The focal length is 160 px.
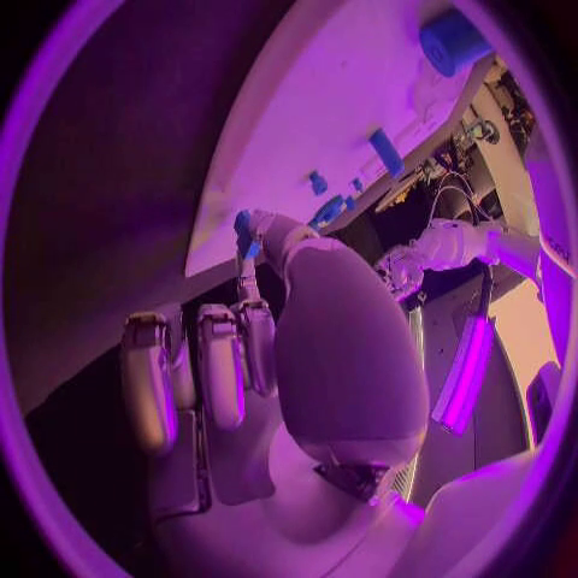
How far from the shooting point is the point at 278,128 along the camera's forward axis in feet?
0.214

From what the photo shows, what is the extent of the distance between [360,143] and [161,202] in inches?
6.44

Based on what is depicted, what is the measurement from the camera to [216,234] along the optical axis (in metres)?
0.139

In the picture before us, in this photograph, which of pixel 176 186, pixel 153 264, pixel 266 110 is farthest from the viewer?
pixel 153 264

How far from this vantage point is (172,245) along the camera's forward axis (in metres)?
0.116

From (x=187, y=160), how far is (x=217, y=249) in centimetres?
10.2

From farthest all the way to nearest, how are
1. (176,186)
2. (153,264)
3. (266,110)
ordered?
(153,264)
(176,186)
(266,110)

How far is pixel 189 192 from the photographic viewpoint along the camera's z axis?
0.088 meters

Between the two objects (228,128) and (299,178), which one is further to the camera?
(299,178)

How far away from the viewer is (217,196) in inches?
3.95

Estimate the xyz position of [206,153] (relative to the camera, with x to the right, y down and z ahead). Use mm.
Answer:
(-44, -61, 73)

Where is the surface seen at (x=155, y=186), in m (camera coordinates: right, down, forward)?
(-0.071, -0.045, 0.067)

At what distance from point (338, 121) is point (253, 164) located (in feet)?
0.196

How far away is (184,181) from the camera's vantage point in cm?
7.9

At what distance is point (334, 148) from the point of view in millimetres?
106

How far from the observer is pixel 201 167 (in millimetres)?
79

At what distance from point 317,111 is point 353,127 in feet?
0.151

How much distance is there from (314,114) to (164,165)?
82 millimetres

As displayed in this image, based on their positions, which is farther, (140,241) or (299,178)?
(299,178)

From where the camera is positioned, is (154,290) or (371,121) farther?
(154,290)

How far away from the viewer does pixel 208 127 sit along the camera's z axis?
2.40 inches

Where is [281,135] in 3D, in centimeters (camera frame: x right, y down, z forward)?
(-0.2, -6.4, 7.1)
